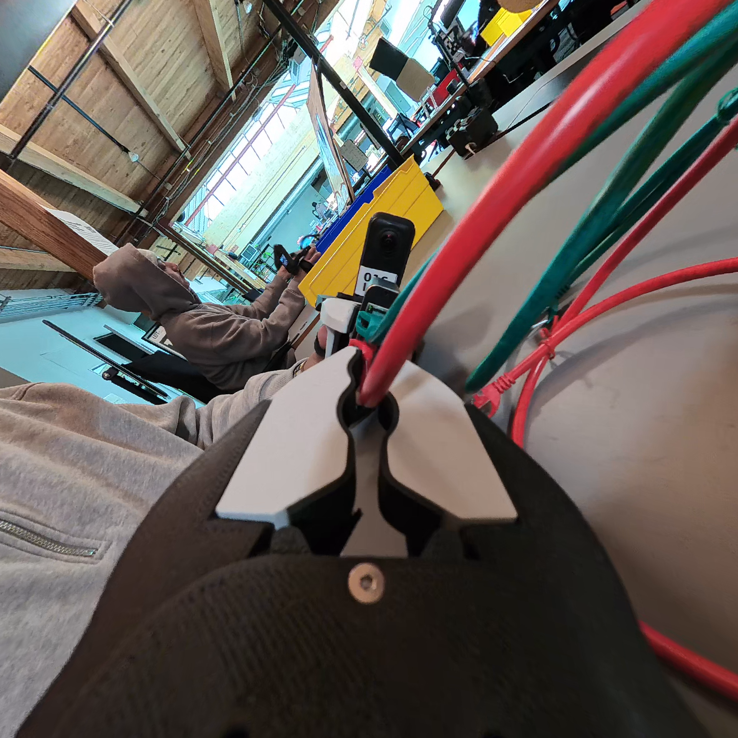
[request] What distance is the spot at pixel (350, 528) from the camera at? I need it in meters.
[reply] 0.227
[request] Depth of the spot at pixel (150, 399) minus depth of the spot at pixel (455, 499)? I need it in meters.
[reply] 0.867
[request] which one closer to camera, the spot at pixel (204, 34) or the spot at pixel (50, 10)?
[reply] spot at pixel (50, 10)
[request] How far is the spot at pixel (445, 472) from the spot at pixel (204, 34)? I need it in meters.
[reply] 6.260
[request] The spot at pixel (445, 472): less than 0.18 m from camera?
[reply] yes
[request] Tell me how far into the scene the spot at pixel (537, 201) sits, measured from the camera. I need it in meters.
[reply] 0.316
